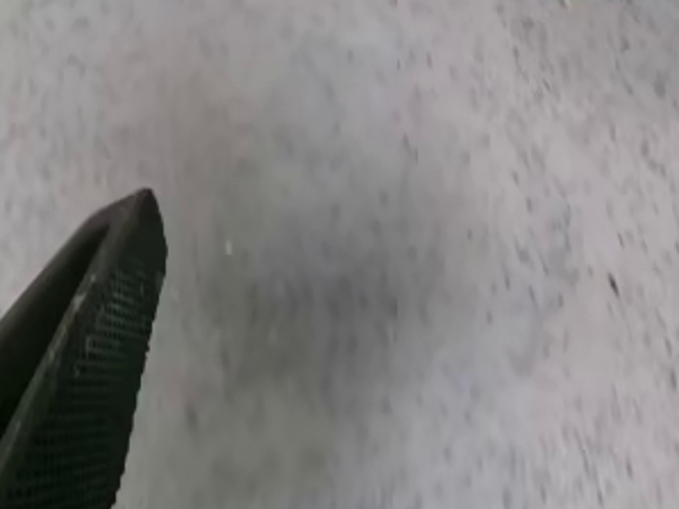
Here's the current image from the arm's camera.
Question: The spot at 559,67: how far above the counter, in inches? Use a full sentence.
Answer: The spot at 559,67 is 0.0 inches above the counter.

